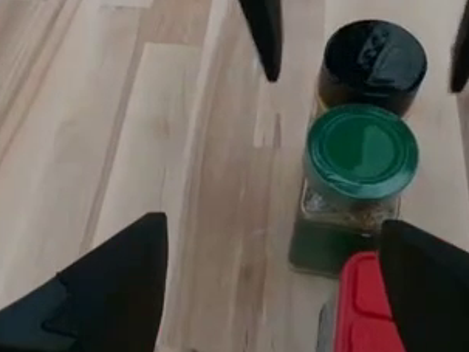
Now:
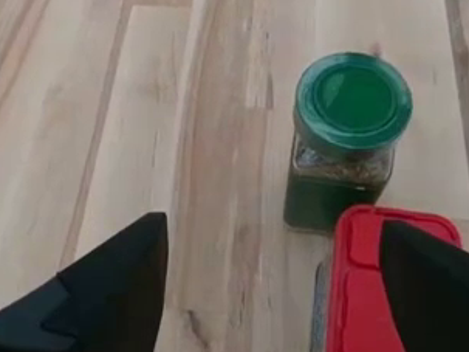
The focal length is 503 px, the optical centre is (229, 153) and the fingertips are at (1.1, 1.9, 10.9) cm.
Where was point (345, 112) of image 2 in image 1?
[354, 161]
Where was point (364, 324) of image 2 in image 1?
out of view
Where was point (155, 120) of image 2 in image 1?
[164, 155]
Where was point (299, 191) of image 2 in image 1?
[305, 234]
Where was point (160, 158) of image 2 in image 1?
[167, 195]
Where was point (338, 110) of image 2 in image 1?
[347, 159]
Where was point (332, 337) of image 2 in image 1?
out of view
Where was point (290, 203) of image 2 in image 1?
[295, 245]
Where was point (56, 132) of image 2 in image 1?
[67, 165]
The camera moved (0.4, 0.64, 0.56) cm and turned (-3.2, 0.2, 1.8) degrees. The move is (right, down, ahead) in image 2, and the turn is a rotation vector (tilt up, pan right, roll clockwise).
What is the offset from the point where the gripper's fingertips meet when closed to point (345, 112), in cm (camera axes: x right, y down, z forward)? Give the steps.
Match in image 1: (354, 161)
Lens distortion: small
Corrected for the turn = (354, 161) rotated by (3.2, -0.2, -1.8) degrees = (352, 129)
Shift in y = 129 - 112 = 17 px
Pixels from centre = 129 - 153 = -24 px
Depth = (focal length * move down - pixels from centre * move ahead) / shift = (503 * 0.64 - (-24) * 0.56) / 17 = (321.92 - (-13.44)) / 17 = 335.36 / 17 = 19.7 cm
Right of the camera = (x - centre x) * depth / focal length = (345 - 229) * 19.7 / 503 = 4.5 cm
Down from the camera = (y - centre y) * depth / focal length = (112 - 153) * 19.7 / 503 = -1.6 cm
Offset = (right, down, depth) - fingertips = (4.5, -1.6, 19.7) - (1.1, 1.9, 10.9) = (3.4, -3.5, 8.8) cm
Between the fingers? no
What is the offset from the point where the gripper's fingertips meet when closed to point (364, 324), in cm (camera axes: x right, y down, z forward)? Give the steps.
Match in image 1: out of view, so can't triangulate
Depth ≈ 18.0 cm
Right of the camera = (x - centre x) * depth / focal length = (364 - 229) * 18.0 / 503 = 4.8 cm
Down from the camera = (y - centre y) * depth / focal length = (324 - 153) * 18.0 / 503 = 6.1 cm
Offset = (right, down, depth) - fingertips = (4.8, 6.1, 18.0) - (1.1, 1.9, 10.9) = (3.7, 4.2, 7.1) cm
Between the fingers? no
